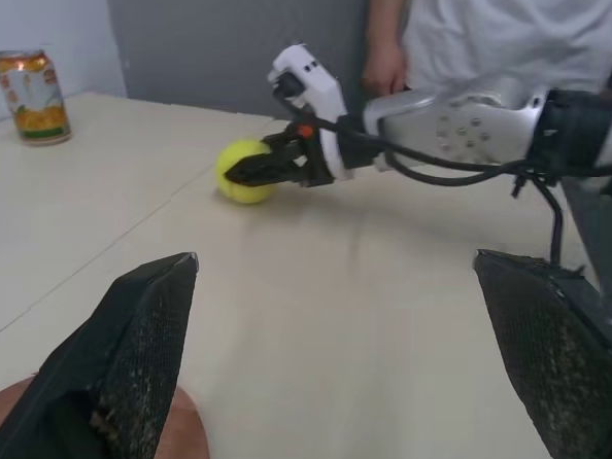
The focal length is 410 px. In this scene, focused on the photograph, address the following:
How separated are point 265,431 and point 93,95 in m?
0.71

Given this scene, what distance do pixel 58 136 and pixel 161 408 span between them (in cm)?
55.9

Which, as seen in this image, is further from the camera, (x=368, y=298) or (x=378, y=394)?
(x=368, y=298)

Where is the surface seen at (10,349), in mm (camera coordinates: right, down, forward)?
(-186, 76, 253)

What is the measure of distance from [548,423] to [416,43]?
84.6 cm

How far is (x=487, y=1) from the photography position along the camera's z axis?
0.70m

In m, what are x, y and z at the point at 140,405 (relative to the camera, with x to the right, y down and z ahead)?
(-0.028, 0.030, 0.068)

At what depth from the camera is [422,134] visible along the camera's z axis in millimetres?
304

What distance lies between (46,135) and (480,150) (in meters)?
0.52

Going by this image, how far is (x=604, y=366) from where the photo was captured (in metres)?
0.06

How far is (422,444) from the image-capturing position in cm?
20.5

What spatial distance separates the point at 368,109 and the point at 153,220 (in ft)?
0.71

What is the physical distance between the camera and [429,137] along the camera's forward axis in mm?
303

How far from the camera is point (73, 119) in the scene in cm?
60.6

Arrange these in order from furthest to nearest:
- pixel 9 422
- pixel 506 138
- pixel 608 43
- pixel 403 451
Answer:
pixel 608 43
pixel 506 138
pixel 403 451
pixel 9 422

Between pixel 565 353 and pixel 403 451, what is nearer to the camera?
pixel 565 353

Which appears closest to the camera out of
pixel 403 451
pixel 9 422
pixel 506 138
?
pixel 9 422

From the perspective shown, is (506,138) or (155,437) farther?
(506,138)

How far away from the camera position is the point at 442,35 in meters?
0.77

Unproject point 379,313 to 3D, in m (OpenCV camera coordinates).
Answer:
(0.051, 0.058, 0.281)

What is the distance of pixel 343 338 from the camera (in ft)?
0.87

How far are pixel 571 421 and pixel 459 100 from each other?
0.26 metres

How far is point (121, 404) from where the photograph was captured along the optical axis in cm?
6.1
